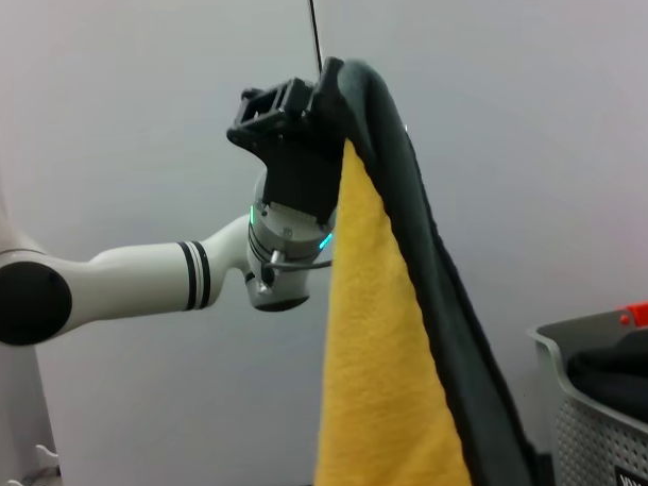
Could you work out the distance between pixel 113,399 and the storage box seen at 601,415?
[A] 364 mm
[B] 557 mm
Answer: [B] 557 mm
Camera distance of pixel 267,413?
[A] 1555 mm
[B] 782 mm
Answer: [B] 782 mm
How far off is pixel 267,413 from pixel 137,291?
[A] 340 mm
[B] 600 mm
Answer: [A] 340 mm
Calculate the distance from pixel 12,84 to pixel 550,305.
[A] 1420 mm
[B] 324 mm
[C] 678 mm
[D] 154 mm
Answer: [C] 678 mm
